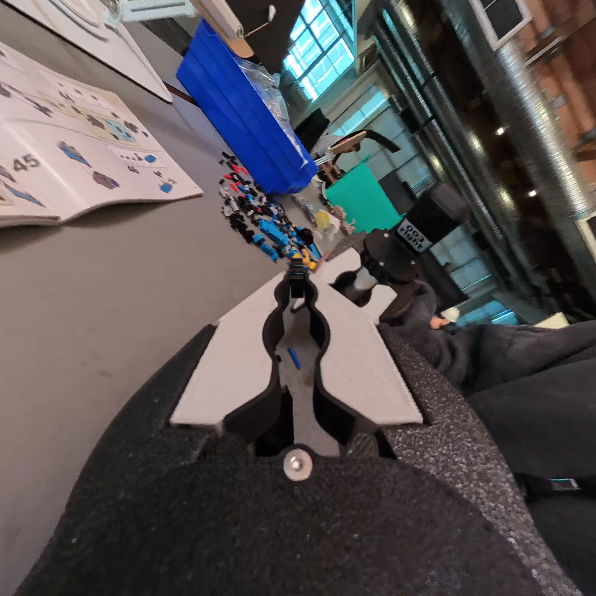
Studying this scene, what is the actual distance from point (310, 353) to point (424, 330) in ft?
0.562

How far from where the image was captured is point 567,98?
2.897 m

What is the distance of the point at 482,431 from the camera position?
6.1cm

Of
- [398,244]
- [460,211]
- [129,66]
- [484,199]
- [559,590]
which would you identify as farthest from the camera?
[484,199]

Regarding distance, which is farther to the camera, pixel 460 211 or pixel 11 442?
pixel 460 211

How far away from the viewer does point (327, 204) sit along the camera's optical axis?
1254mm

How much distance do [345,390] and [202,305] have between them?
17.2 cm

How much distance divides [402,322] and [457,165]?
5.926 m

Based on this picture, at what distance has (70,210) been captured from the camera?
6.21 inches

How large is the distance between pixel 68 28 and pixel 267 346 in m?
0.416

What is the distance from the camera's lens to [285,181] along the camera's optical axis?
503mm

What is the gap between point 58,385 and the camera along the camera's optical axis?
0.381 feet

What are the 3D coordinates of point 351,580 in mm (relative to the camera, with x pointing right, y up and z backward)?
(8, -42, -38)

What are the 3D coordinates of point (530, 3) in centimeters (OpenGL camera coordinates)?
(243.8, 307.5, -265.6)

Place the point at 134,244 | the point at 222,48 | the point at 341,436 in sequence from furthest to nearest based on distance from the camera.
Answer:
the point at 222,48 > the point at 134,244 > the point at 341,436

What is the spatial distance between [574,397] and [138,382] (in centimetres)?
36.1

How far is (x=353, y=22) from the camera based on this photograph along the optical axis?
4.422 metres

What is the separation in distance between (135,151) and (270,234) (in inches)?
8.02

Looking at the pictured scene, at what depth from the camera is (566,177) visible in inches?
108.62

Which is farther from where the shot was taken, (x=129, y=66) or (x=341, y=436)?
(x=129, y=66)

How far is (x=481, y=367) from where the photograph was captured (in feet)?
1.204

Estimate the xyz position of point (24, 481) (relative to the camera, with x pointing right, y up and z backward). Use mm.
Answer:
(-100, -67, -95)
